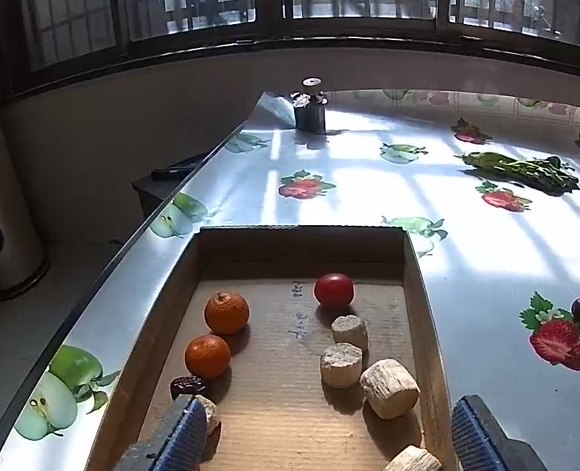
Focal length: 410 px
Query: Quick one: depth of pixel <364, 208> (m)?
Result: About 0.484 meters.
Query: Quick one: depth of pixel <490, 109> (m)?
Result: About 0.710 meters.
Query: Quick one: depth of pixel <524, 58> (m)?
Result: About 1.160 meters.
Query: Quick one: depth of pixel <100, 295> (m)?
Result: About 0.344 meters.
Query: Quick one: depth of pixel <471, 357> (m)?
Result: About 0.280 meters.
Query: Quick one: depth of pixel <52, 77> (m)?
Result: About 1.608 meters.
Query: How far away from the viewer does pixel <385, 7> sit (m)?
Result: Somewhere near 1.322 meters.
